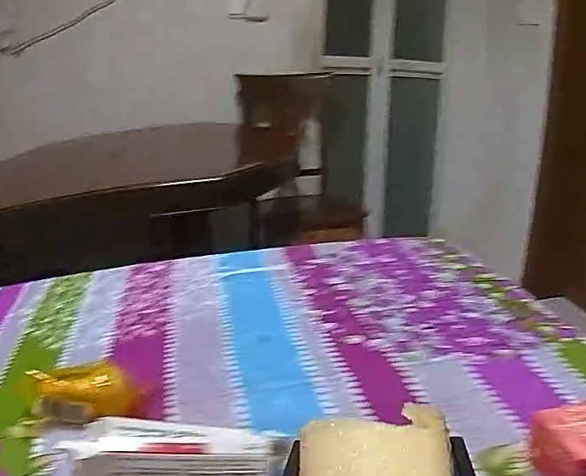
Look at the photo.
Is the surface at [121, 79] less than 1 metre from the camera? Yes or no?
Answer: No
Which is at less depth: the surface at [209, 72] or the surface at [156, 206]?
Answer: I'd say the surface at [156, 206].
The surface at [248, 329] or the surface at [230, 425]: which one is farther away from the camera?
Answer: The surface at [248, 329] is farther.
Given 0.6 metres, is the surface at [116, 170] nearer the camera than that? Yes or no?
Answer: No
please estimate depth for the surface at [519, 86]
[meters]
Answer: About 2.09 metres.
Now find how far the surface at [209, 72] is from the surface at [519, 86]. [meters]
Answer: About 1.36 metres.
